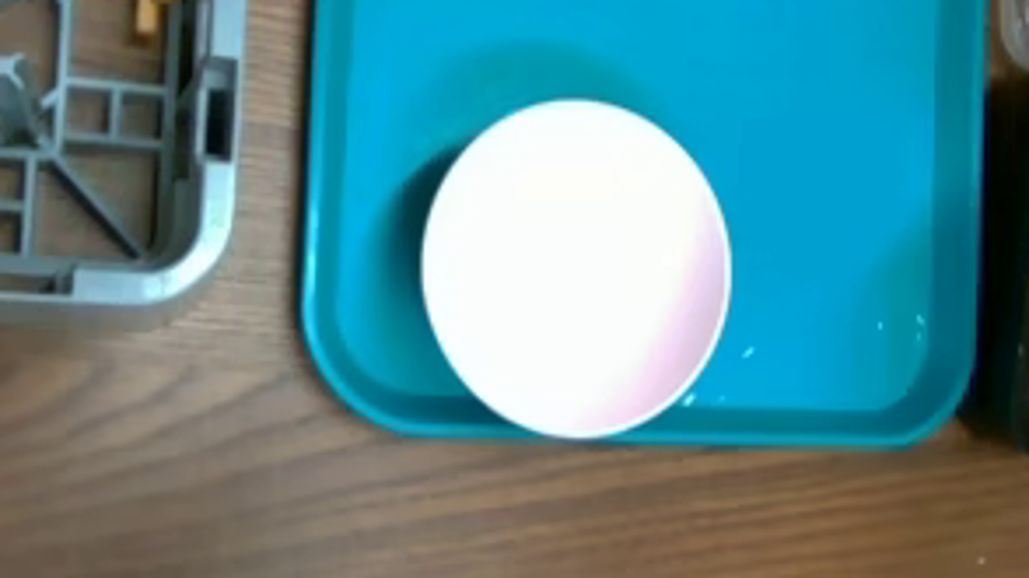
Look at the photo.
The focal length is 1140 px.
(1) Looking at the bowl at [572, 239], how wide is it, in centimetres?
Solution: 11.5
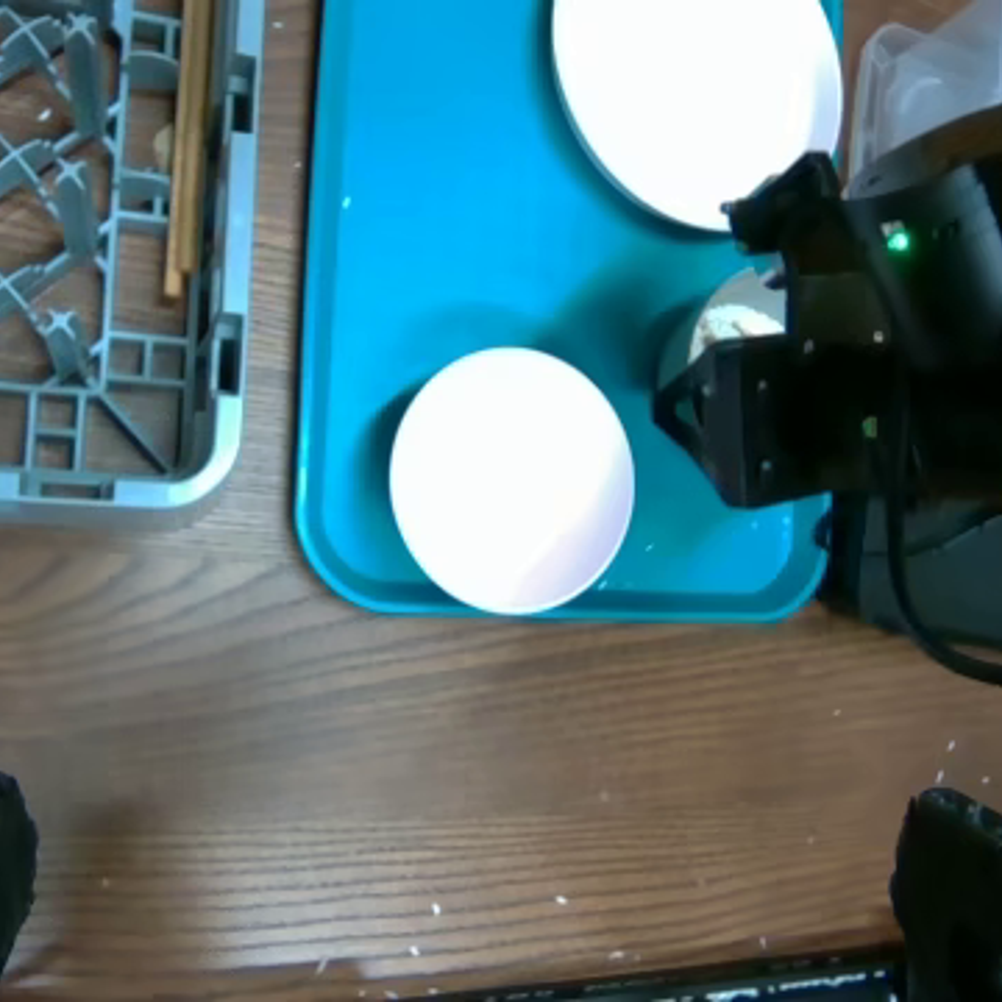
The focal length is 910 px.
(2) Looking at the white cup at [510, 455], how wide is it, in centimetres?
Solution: 11.5
